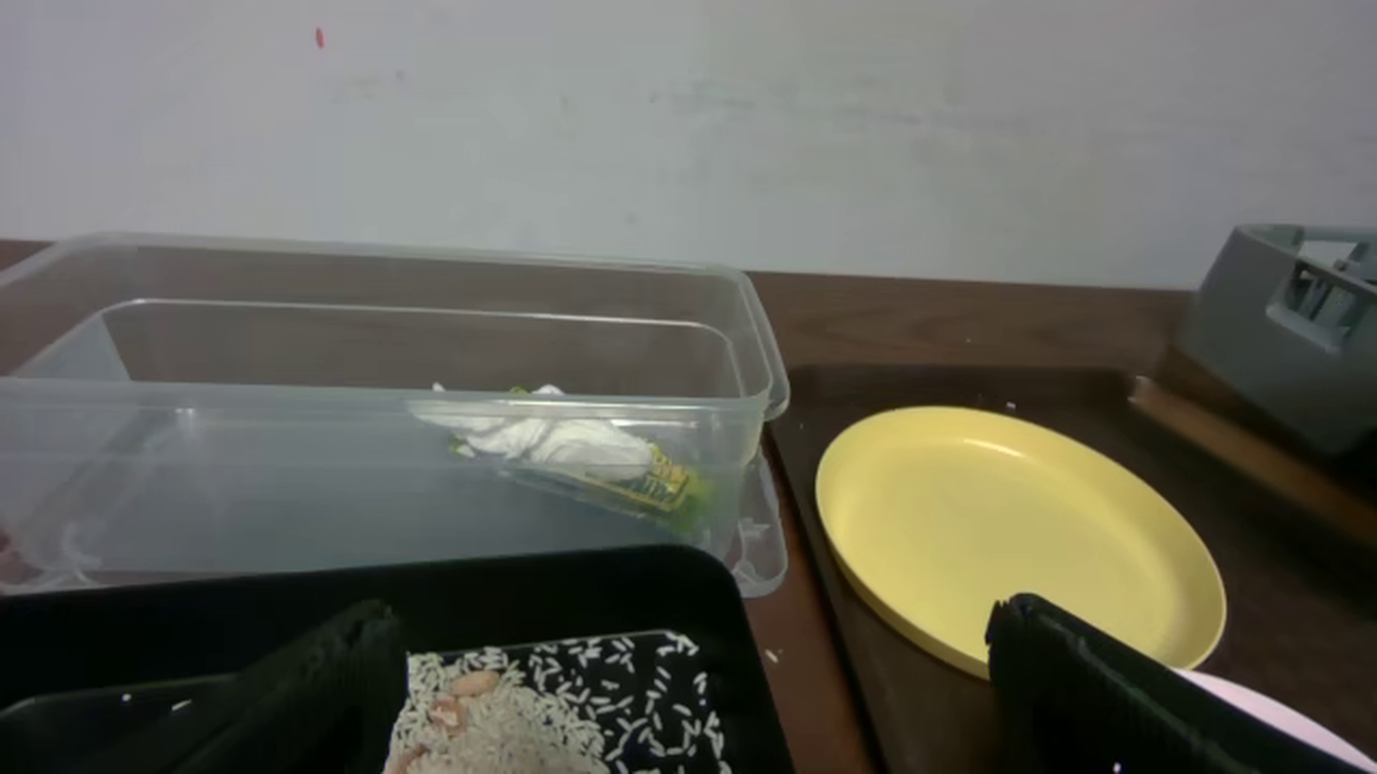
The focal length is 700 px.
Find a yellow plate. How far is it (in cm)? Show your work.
Pixel: (977, 512)
Opposite edges: (833, 547), (1192, 531)
Size in pixels = √((1192 − 833)² + (547 − 531)²) = 359 px
Actual size ≈ 17.4 cm
Distance from the camera = focal length × actual size / size in pixels = 700 × 17.4 / 359 = 33.9 cm
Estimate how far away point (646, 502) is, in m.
0.278
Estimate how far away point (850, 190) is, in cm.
58.4
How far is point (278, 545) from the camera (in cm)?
27.8
